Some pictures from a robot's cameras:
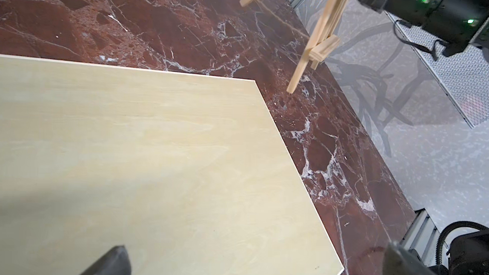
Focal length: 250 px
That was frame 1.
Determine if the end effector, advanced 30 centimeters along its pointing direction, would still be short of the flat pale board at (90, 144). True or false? false
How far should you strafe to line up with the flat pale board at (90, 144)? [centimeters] left by 14.2
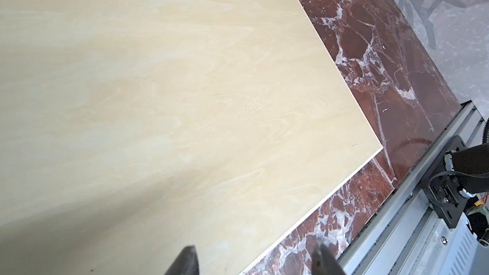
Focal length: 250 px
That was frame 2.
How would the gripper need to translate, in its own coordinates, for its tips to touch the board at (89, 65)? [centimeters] left by 12.0; up by 3.4; forward by 11.8
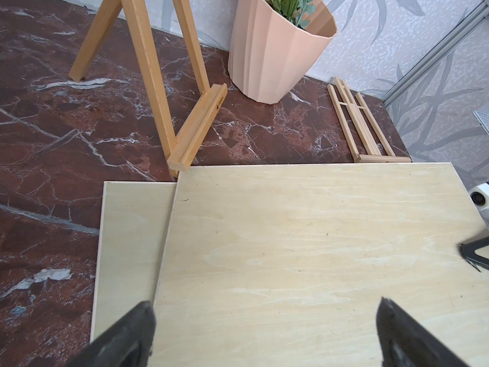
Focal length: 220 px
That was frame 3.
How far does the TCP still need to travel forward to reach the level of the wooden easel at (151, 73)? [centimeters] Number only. 21.3
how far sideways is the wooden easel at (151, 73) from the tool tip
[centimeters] left by 12.7
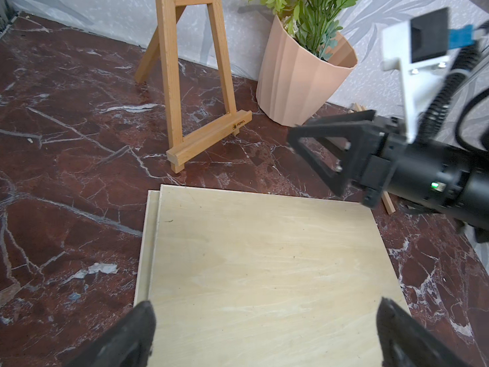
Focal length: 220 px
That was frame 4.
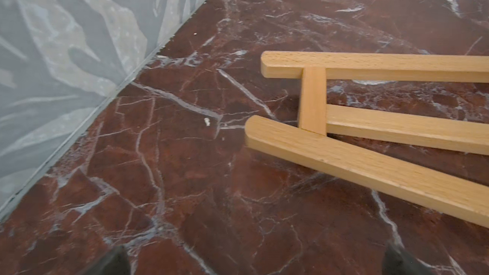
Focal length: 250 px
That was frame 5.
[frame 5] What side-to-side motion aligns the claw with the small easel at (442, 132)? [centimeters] right by 14.0
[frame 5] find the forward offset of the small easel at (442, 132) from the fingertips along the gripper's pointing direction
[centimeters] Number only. 10.0
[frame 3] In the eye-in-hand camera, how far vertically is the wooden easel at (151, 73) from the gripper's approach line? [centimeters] up by 7.9
